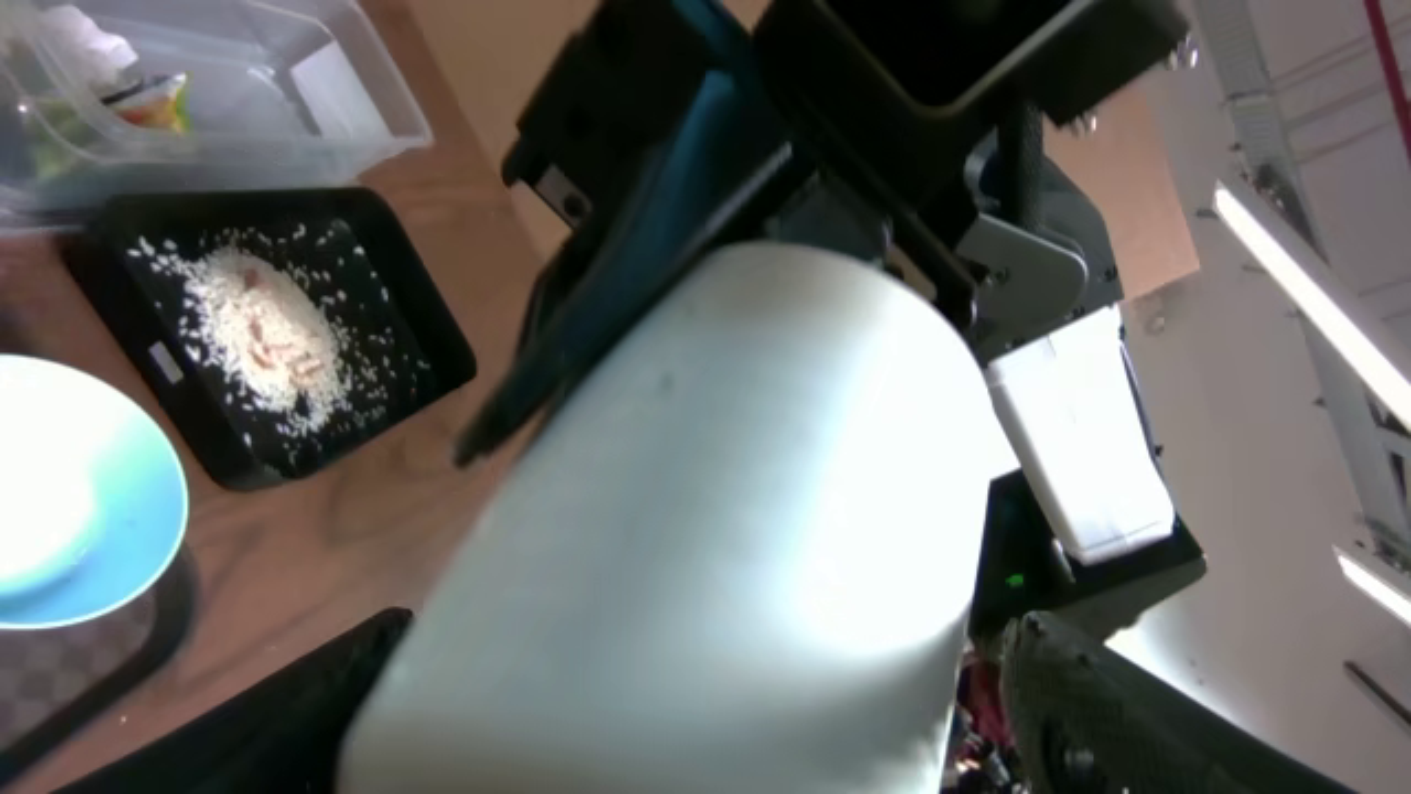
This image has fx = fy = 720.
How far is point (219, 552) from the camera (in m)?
0.408
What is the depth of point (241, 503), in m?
0.433
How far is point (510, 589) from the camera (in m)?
0.075
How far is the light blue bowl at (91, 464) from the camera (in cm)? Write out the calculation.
Real span ≈ 10.8 cm
Opposite edges: (93, 378), (93, 616)
Span in pixels = 616 − 378 = 238 px
Depth = focal length × real span ÷ span in pixels = 720 × 10.8 ÷ 238 = 32.7 cm
